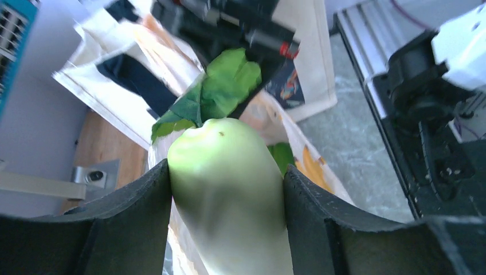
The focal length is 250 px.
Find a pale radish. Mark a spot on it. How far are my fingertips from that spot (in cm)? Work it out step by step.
Where the fingertips would meet: pixel (232, 168), depth: about 14.9 cm
Pale radish: pixel (229, 172), depth: about 11.9 cm
Ahead = object depth - fingertip depth = 11.9 - 14.9 = -3.0 cm
Right of the fingertips: about 0.0 cm
Down from the fingertips: about -0.2 cm
Straight-line distance = sqrt(ahead^2 + right^2 + down^2) = sqrt((-3.0)^2 + 0.0^2 + (-0.2)^2) = 3.0 cm
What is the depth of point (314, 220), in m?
0.082
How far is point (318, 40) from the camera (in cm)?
33.5
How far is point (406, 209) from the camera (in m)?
0.345
